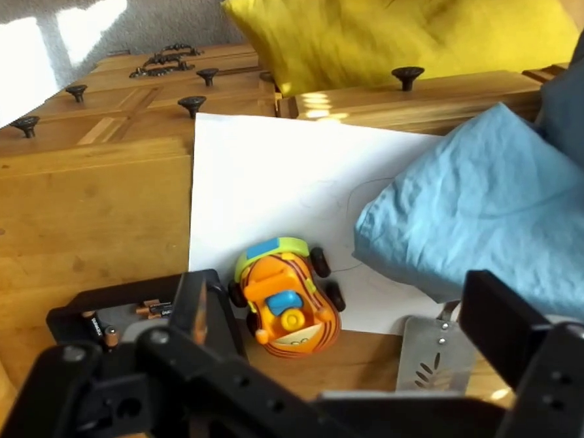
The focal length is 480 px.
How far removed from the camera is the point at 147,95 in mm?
644

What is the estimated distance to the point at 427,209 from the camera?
1.159ft

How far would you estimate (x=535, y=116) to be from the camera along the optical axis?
0.402 metres

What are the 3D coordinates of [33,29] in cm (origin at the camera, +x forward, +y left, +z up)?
(105.8, 59.3, 43.7)

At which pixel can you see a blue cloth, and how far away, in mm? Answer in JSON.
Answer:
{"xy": [505, 219], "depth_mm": 336}

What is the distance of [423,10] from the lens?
596 millimetres

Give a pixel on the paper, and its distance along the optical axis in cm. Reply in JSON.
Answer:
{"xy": [256, 178], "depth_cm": 41.9}

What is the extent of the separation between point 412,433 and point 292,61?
59.3cm

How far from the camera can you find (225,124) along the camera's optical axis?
1.290 ft

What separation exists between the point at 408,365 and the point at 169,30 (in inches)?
35.86

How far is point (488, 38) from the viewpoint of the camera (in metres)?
0.585

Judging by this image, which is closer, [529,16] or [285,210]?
[285,210]

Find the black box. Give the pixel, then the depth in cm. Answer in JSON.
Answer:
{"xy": [114, 293], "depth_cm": 43.7}

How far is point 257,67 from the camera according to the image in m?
0.758

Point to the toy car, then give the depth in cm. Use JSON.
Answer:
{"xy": [287, 297], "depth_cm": 41.2}

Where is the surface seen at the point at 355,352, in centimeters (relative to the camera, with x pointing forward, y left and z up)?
(52.3, -6.7, -14.4)

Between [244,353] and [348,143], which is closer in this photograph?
[348,143]

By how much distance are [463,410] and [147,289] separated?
371 millimetres

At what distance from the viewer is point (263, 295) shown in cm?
41.2

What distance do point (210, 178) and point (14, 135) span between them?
10.59 inches
